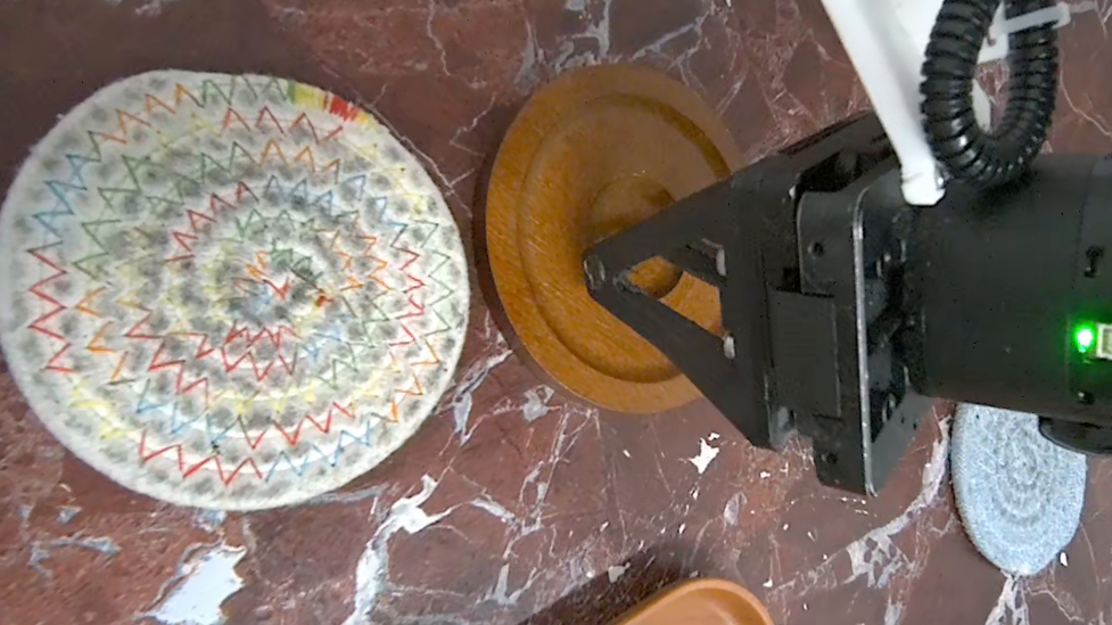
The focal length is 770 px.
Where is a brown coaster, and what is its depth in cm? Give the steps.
Location: (614, 145)
Edge pixels: (574, 393), (632, 66)
Apparent size = √((632 - 574)² + (393 - 66)²) = 332 px
True size ≈ 10.4 cm
Depth = focal length × true size / apparent size = 770 × 10.4 / 332 = 24.1 cm
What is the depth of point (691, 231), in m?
0.20
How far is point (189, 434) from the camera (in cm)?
18.5
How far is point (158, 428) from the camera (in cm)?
18.2
